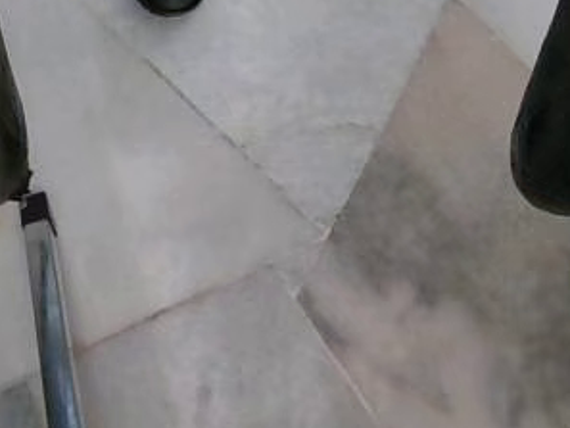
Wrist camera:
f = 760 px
[INFO] point x=413, y=196 depth from viewpoint: 0.652 metres
[INFO] distance point x=304, y=271 to point x=501, y=242: 0.177 metres
[INFO] point x=231, y=304 distance from lens: 0.627 metres
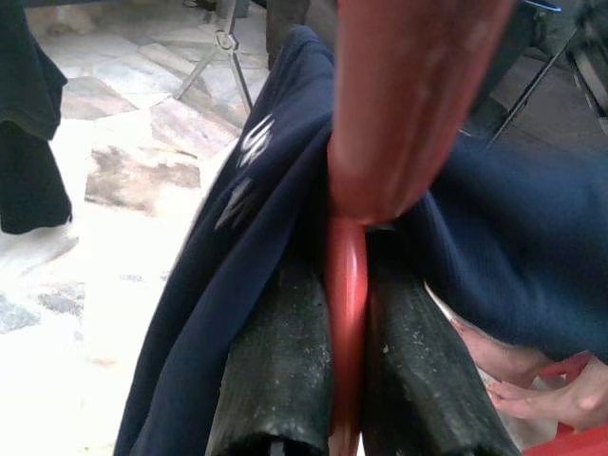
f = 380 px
[INFO] point x=439, y=58 depth from viewpoint: 0.072 metres
[INFO] distance point x=92, y=315 to point x=439, y=58: 0.878 metres
[INFO] point x=92, y=315 distance from lens: 0.785 metres
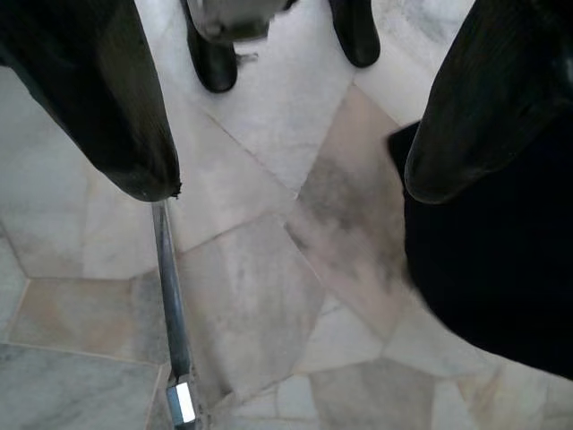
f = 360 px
[INFO] the marble floor at x=259, y=295 depth from viewpoint: 0.637 metres
[INFO] distance point x=415, y=176 to the marble floor at x=259, y=295: 0.564 metres
[INFO] point x=543, y=397 distance from lens: 0.848 metres
